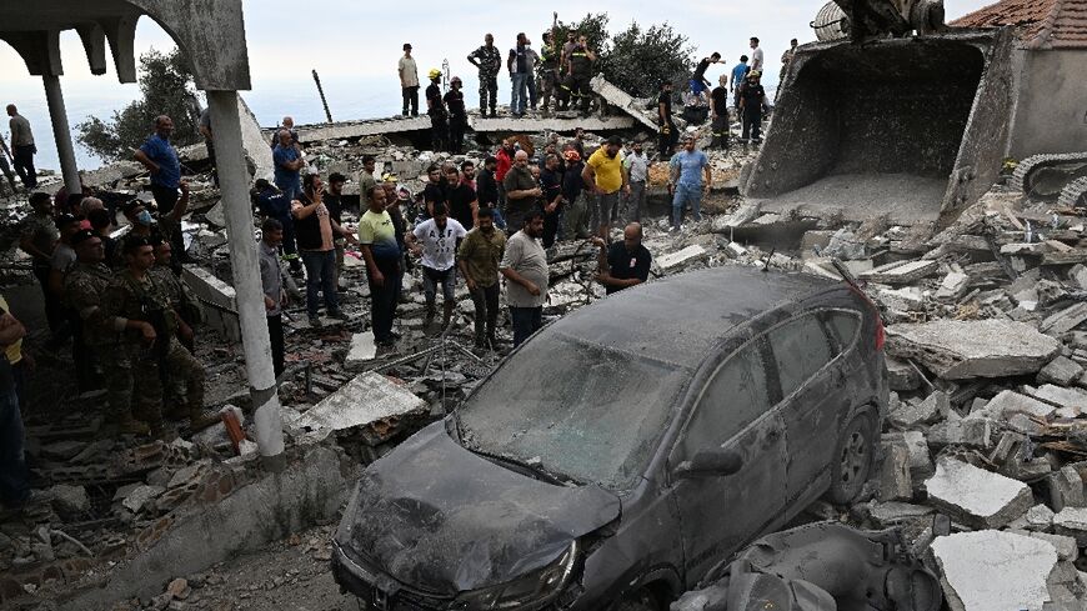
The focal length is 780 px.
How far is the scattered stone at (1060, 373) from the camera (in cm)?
624.6
